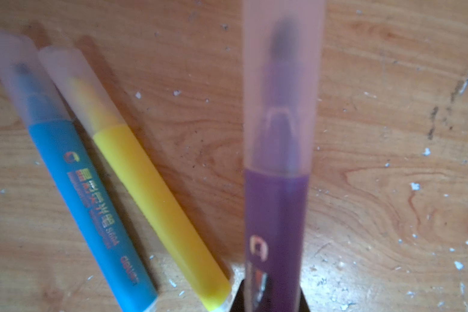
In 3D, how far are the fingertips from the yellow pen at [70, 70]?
124 mm
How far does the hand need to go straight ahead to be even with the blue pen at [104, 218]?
16 mm
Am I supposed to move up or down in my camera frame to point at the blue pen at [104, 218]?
up
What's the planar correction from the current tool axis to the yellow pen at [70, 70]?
83 mm to the left; 85 mm up
